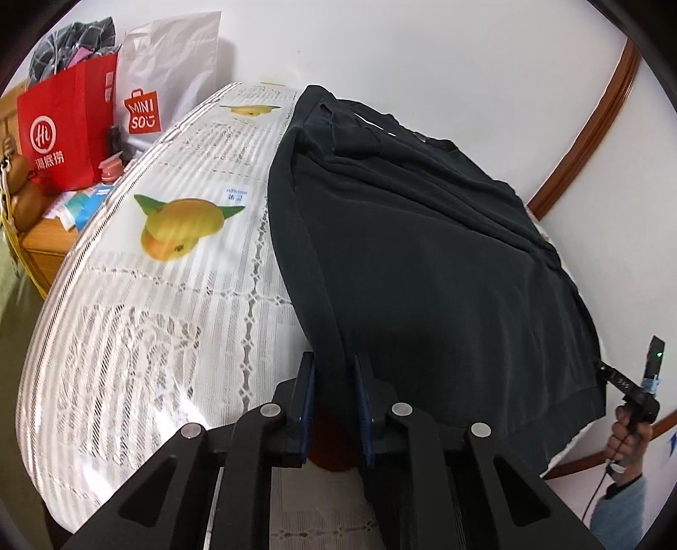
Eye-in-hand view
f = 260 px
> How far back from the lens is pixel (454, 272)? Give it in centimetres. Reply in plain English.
Pixel (454, 272) appears at a camera distance of 19.6 centimetres.
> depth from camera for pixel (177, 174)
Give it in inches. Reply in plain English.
The distance from the camera to pixel (177, 174) is 6.7 inches.
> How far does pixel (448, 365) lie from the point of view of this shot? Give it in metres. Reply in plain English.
Along the camera's viewing axis, pixel (448, 365) is 0.145 metres out.
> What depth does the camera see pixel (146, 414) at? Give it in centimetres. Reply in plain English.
The distance from the camera to pixel (146, 414) is 8.1 centimetres.
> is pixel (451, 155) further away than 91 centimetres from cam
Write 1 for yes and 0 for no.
0
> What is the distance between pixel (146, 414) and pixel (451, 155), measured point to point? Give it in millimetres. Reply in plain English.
Taking depth into account, pixel (146, 414) and pixel (451, 155) are 631 millimetres apart.
